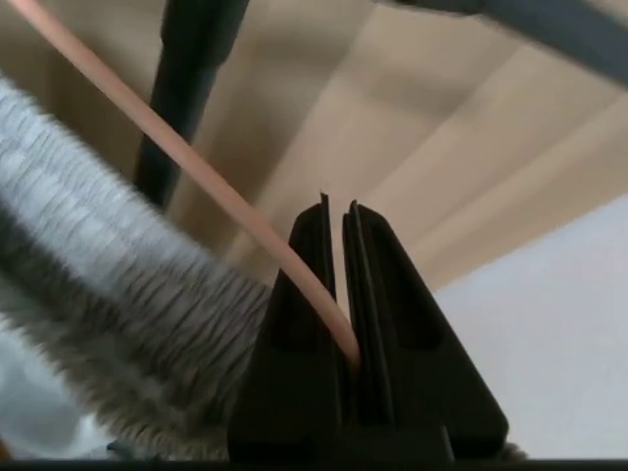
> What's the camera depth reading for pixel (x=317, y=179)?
72.5cm.
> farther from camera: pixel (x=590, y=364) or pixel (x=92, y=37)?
Pixel (x=590, y=364).
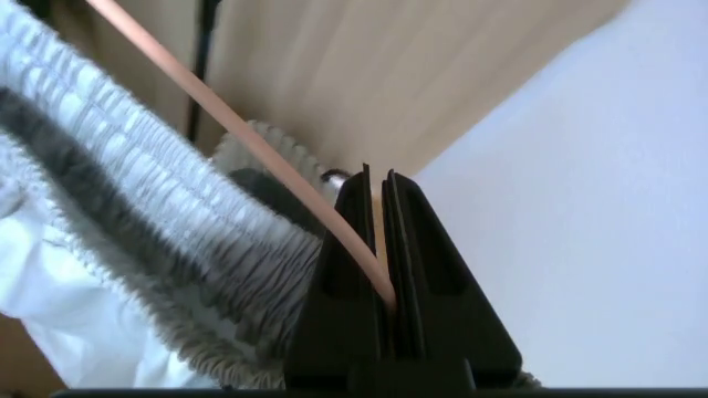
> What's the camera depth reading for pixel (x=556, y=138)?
88.3cm.
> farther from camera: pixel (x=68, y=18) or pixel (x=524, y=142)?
Pixel (x=524, y=142).
